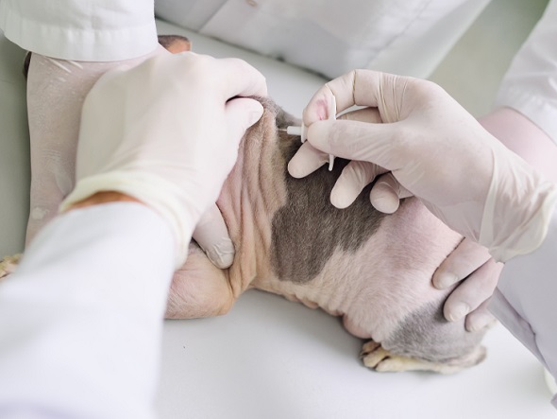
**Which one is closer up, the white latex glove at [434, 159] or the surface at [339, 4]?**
white latex glove at [434, 159]

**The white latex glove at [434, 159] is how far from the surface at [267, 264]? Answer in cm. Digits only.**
15.3

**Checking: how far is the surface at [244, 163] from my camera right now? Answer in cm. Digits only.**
61.2

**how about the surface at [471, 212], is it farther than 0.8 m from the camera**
No.

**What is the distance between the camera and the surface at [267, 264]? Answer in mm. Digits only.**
615

